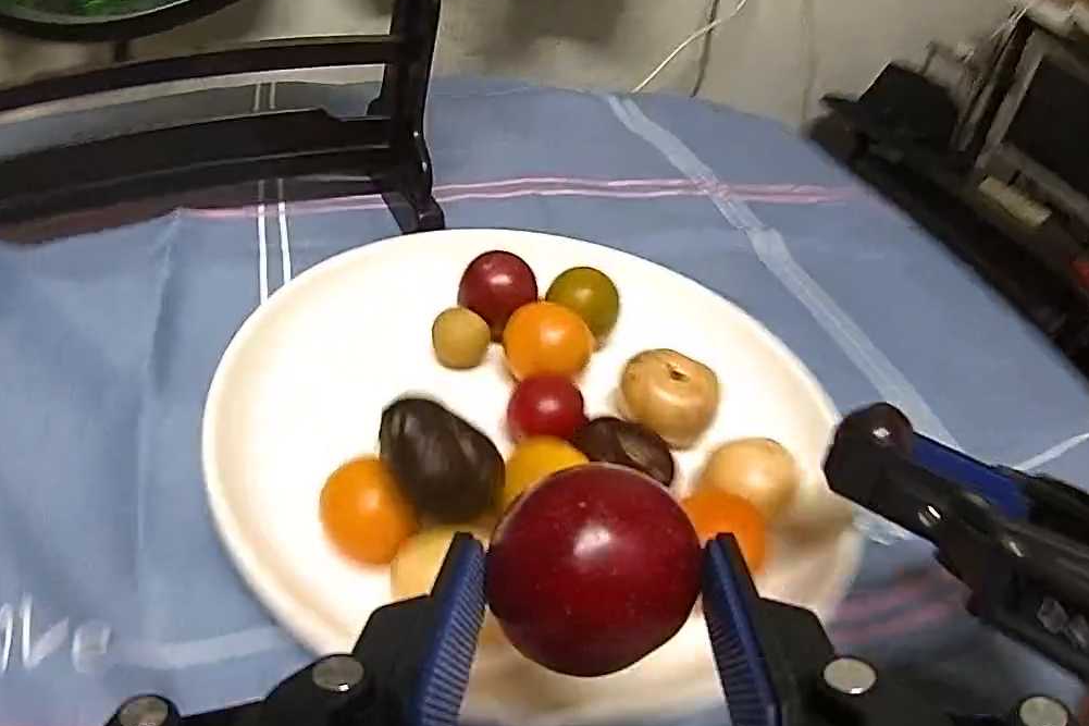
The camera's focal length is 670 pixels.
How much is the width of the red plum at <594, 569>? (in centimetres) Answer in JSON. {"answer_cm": 3.8}
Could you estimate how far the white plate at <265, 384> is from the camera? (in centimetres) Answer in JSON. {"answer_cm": 24.1}
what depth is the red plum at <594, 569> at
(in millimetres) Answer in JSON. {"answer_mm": 105}
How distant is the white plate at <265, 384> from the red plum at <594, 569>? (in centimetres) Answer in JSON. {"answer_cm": 18.8}
